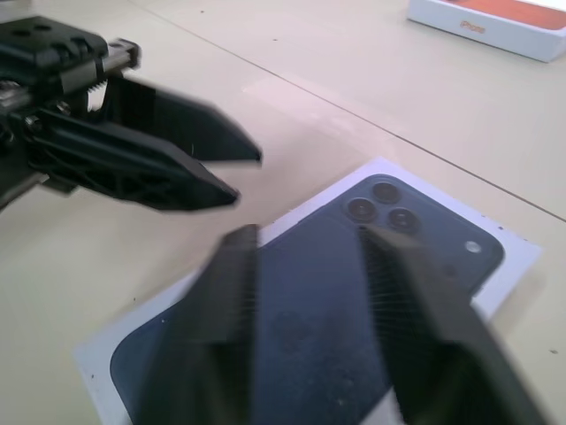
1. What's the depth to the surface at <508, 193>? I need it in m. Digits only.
0.237
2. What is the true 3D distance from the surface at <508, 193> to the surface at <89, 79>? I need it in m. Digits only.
0.253
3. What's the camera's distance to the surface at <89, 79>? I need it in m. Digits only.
0.133
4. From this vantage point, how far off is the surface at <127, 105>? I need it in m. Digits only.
0.156
